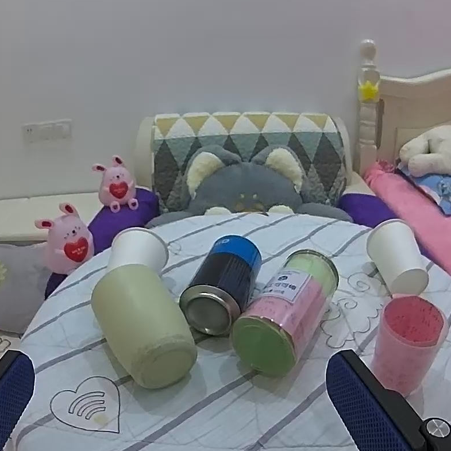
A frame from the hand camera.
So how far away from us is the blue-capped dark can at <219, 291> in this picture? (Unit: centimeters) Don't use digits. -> thirty-two centimetres
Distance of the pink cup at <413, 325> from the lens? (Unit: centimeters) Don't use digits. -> twenty-seven centimetres
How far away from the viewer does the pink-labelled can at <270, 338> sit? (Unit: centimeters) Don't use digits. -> twenty-eight centimetres
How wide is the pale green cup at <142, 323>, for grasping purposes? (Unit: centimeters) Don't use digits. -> seven centimetres
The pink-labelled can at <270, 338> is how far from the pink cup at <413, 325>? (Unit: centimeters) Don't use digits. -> fourteen centimetres
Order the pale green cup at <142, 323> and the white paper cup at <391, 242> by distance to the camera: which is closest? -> the pale green cup
